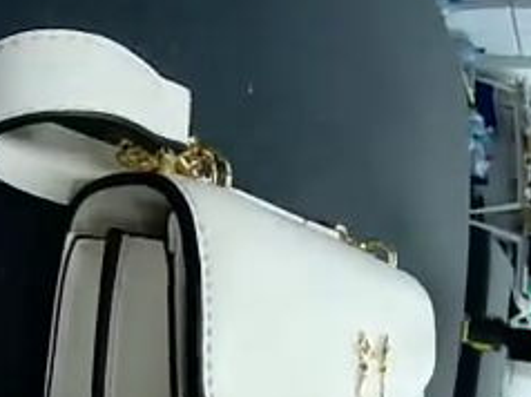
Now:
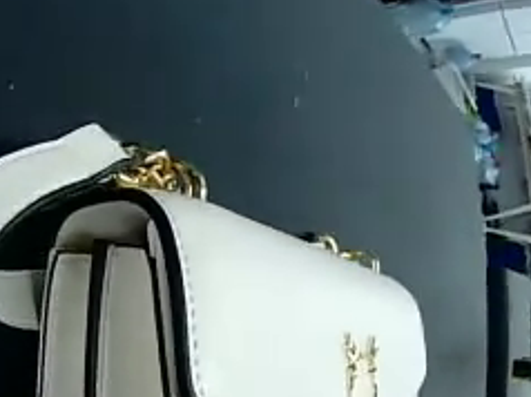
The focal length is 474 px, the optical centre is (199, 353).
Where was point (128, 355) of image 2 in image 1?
moved
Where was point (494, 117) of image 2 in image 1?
[490, 112]
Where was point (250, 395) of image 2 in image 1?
moved
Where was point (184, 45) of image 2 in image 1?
out of view
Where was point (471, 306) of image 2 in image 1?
[451, 237]
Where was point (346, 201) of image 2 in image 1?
out of view
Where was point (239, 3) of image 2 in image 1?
out of view
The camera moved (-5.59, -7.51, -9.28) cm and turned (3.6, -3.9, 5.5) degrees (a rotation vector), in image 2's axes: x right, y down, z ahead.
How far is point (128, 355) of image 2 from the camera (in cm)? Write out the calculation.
In image 1: it moved, so can't triangulate
Estimated depth ≈ 10.7 cm
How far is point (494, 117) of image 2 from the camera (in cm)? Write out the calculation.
In image 1: (490, 112)
Lens distortion: too large to triangulate
Estimated depth ≈ 351.0 cm
